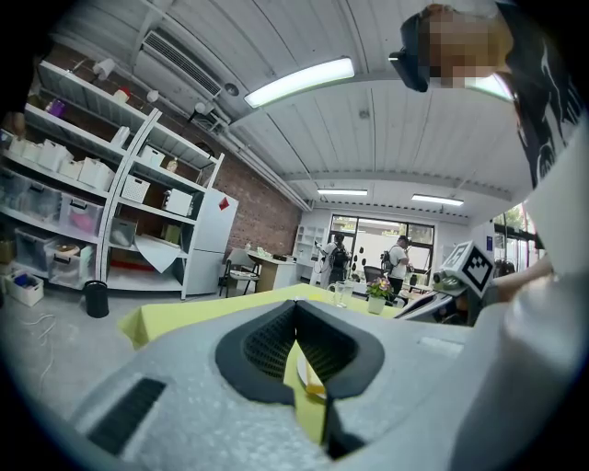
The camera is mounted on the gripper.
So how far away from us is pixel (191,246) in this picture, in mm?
1478 mm

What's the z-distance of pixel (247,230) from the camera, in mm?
3087 mm

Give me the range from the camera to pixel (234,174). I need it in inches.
100.1 in

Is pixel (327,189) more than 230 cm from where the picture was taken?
yep

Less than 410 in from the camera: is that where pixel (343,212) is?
yep

